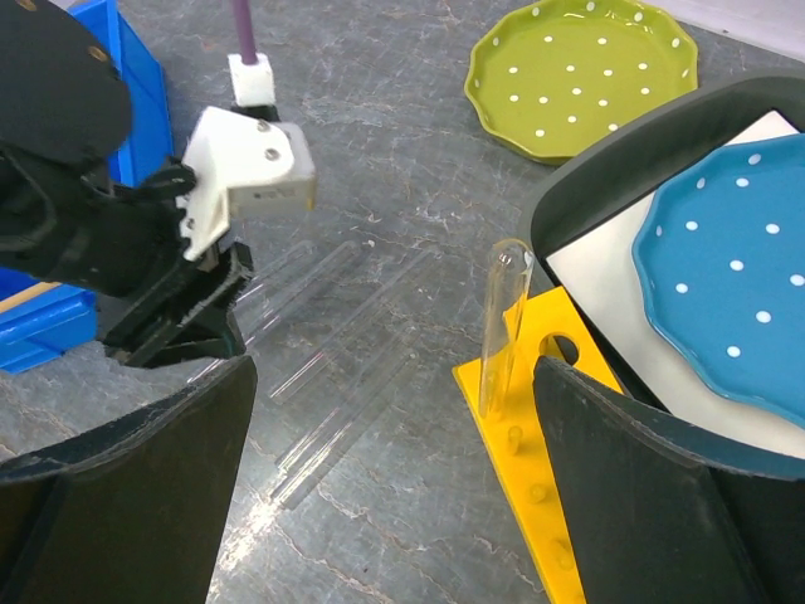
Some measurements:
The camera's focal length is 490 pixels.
How far does the tray seen at (720, 244) sit to either side of the jaws? Measure in cm. Reply in plain English.

The left/right gap between the gripper fingers and the tray seen at (720, 244) measures 21.3 cm right.

How far must you still advance to be level with the tray seen at (720, 244)? Measure in cm. Reply in plain English.

Measured along the approach axis, the fingertips are short of the tray seen at (720, 244) by 15.5 cm.

